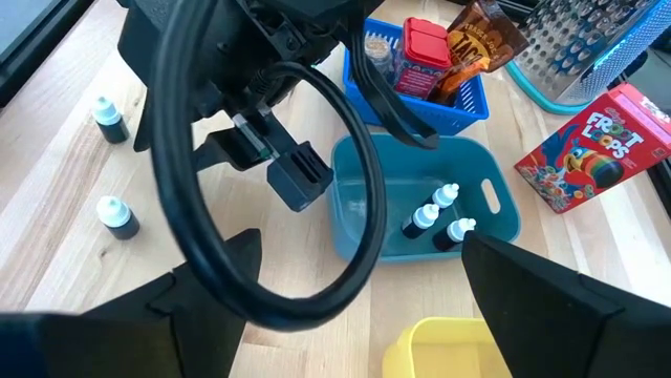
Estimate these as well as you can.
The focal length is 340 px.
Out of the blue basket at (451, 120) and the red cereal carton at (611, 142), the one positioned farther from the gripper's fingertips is the red cereal carton.
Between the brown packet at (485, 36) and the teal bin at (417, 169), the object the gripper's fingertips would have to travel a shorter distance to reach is the teal bin.
